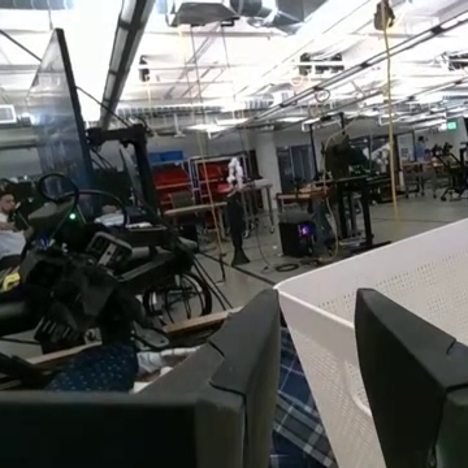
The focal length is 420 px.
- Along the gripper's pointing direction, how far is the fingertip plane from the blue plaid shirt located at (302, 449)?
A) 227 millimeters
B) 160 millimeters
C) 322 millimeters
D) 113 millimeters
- B
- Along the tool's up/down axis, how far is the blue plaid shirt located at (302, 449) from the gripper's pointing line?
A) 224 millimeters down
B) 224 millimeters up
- A
